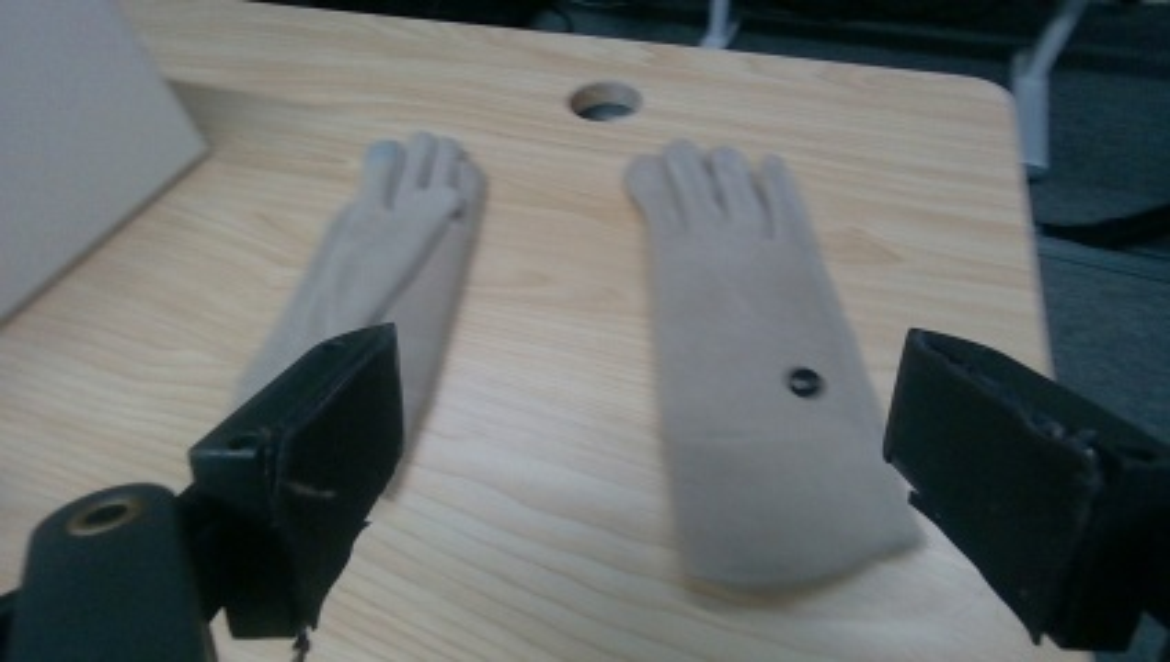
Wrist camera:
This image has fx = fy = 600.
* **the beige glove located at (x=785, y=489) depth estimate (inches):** 8.5
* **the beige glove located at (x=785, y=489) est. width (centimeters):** 8.7
